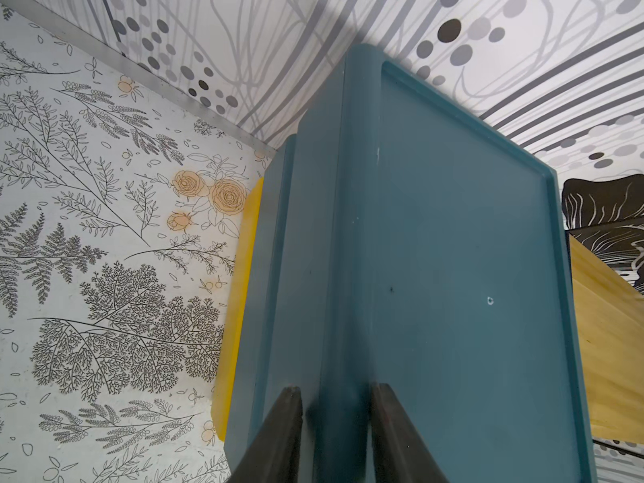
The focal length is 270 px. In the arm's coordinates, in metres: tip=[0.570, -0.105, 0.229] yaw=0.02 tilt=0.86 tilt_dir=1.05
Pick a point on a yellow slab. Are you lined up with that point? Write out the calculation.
Yellow slab: pixel (239, 284)
Going straight down, the gripper lands at: (331, 395)
Offset right in the image ~ 0.005 m, after correcting for the viewing angle (in raw pixels, the point is left of the landing spot)
Offset up in the image ~ 0.052 m
Image right, in the arm's axes = (cos(yaw), sin(yaw)) = (cos(0.02), sin(0.02)) = (1.000, 0.020)
Image up, in the arm's axes = (-sin(yaw), cos(yaw)) = (-0.020, 1.000)
Move = offset right * image right + offset up * image up = 0.005 * (1.000, 0.020) + 0.052 * (-0.020, 1.000) = (0.004, 0.052) m
Target = tip + move = (0.570, -0.105) + (0.004, 0.052) = (0.574, -0.053) m
Distance to move = sqrt(0.004**2 + 0.052**2) = 0.052 m
Lined up (within 0.02 m)? 0.052 >= 0.02, so no
